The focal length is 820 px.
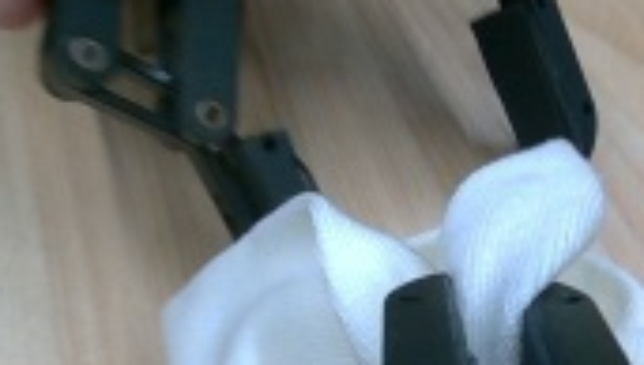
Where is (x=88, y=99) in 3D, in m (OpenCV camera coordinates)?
(-0.040, -0.014, 0.149)

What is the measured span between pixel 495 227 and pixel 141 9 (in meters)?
0.081

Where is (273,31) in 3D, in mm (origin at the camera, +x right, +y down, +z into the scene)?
(-13, -41, 236)

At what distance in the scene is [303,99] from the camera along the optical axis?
0.720 ft

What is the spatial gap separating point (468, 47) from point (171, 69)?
4.40 inches

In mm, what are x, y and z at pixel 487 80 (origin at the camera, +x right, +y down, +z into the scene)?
(46, -28, 229)

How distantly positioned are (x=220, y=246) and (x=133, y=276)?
0.065 feet

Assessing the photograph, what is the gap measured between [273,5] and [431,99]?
2.15 inches

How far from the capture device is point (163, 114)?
0.498 ft

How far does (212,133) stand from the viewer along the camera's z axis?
0.495ft

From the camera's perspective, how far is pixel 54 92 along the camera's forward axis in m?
0.150

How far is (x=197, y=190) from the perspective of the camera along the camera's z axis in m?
0.199

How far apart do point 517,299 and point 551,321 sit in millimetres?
11

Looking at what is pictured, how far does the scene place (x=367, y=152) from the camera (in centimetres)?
20.9

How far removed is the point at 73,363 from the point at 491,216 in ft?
0.325

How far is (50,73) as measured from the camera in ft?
0.479

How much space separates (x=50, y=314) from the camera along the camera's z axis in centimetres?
17.5

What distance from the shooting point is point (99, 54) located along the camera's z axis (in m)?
0.146
